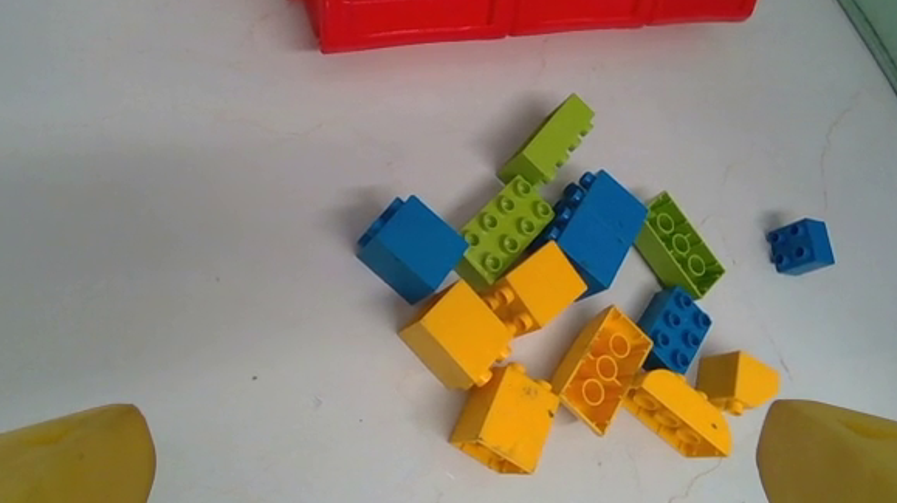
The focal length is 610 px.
Which side of centre, left or right, is the only one the yellow brick at pixel (595, 372) is present in?
right
If a curtain were drawn across the photo starting from the right edge, would the yellow brick at pixel (595, 372) be hidden before the centre is?
yes
In top-left-origin pixel coordinates, would checking whether the y of the yellow brick at pixel (595, 372) is below the y of the lime green brick at pixel (516, 215) numerically return true?
no
